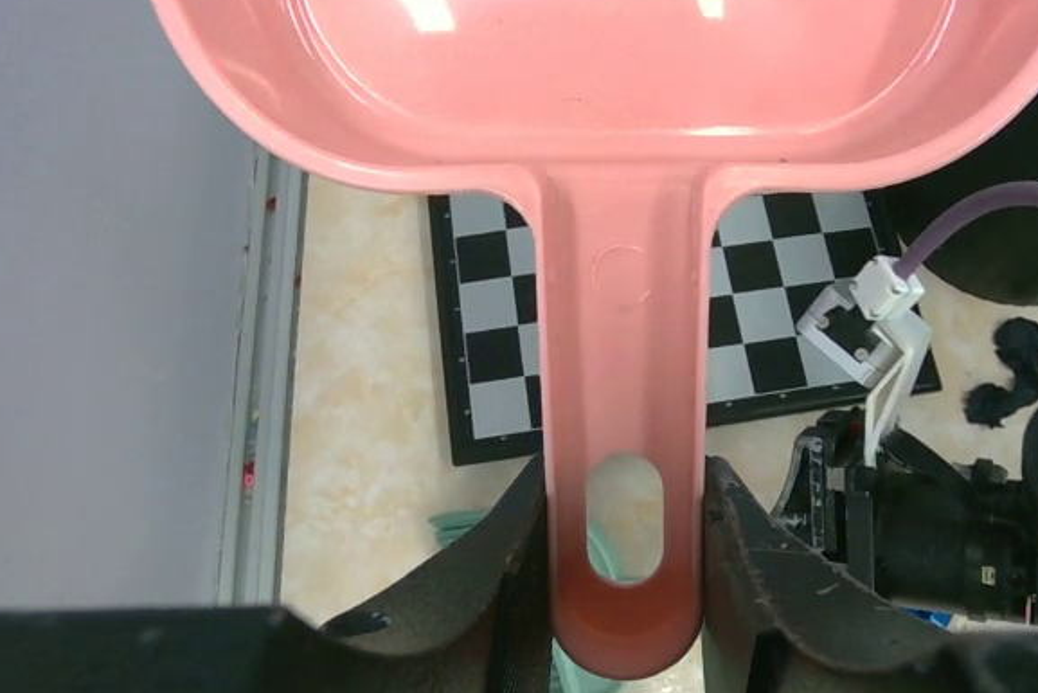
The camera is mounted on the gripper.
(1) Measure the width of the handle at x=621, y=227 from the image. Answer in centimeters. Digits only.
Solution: 2.5
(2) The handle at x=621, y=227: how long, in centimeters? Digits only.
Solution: 8.2
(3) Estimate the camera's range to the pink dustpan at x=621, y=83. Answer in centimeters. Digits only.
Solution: 13.4
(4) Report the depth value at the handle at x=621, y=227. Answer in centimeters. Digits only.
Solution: 11.9
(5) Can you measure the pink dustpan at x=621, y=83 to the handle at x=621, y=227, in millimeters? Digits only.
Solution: 32
